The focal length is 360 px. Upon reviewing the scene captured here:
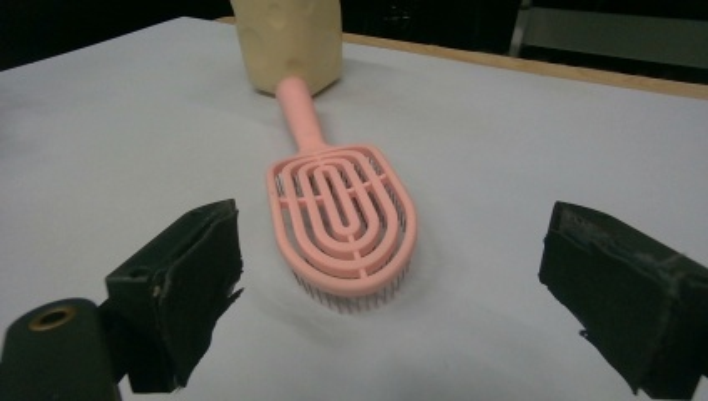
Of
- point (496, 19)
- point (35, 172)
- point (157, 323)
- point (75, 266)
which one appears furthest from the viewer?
point (496, 19)

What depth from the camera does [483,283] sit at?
0.194m

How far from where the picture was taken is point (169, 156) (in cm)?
30.0

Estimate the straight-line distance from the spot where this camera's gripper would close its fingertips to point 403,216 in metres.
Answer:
0.079

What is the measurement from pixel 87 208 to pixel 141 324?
0.244 metres

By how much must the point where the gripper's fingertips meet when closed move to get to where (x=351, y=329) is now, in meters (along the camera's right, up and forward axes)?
(-0.010, -0.057, 0.064)

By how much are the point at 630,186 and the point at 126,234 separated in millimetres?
338

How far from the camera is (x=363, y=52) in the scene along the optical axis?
472mm

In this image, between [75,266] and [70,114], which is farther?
[70,114]

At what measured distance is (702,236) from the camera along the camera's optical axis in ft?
0.692

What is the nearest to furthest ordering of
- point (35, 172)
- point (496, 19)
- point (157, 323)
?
point (157, 323)
point (35, 172)
point (496, 19)

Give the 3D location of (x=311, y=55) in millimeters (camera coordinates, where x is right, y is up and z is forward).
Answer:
(-39, 135, 339)

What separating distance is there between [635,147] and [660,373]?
284 mm

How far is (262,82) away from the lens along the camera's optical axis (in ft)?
1.196

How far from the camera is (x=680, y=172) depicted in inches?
10.07

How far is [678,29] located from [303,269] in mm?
1743

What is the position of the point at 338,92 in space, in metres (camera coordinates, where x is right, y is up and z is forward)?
(-0.016, 0.112, 0.380)

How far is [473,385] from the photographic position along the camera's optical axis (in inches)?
6.09

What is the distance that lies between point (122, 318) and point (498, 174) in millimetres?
253

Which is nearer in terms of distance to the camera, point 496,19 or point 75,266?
point 75,266

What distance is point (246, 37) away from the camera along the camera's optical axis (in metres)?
0.340

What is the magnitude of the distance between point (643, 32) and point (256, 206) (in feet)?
5.563

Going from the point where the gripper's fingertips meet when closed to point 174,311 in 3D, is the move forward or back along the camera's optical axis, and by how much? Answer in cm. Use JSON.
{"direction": "back", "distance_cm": 4.8}

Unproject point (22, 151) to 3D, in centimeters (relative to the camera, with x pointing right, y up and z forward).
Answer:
(-28.8, 4.3, 31.4)

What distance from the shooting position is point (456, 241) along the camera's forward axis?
0.713 feet

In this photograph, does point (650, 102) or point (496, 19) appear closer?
point (650, 102)

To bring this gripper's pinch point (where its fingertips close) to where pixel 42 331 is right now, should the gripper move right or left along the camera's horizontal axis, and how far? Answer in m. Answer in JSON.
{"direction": "left", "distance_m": 0.056}
